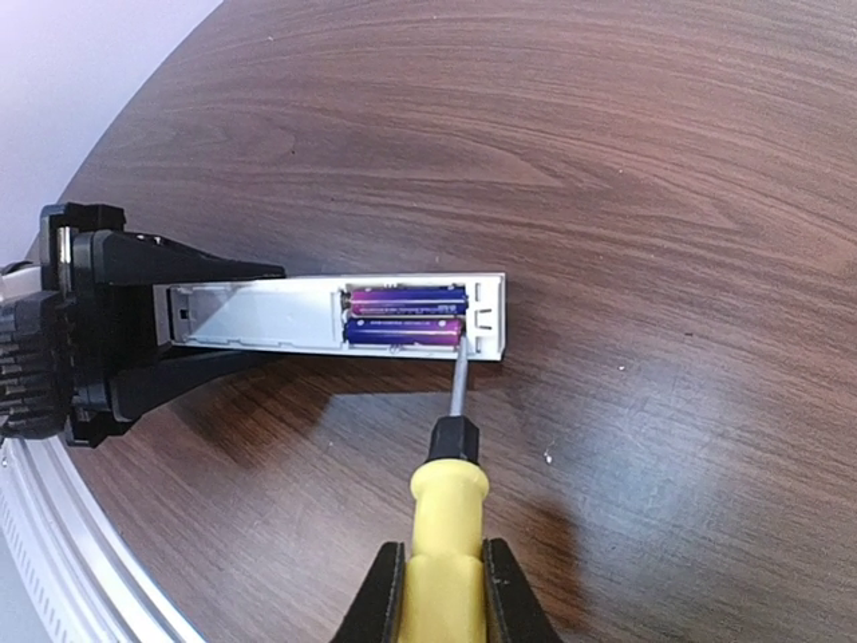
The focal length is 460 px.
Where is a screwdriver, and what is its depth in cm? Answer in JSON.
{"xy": [445, 586], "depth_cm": 7.4}
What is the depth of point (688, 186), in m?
0.18
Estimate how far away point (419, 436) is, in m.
0.17
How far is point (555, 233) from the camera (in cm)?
18.9
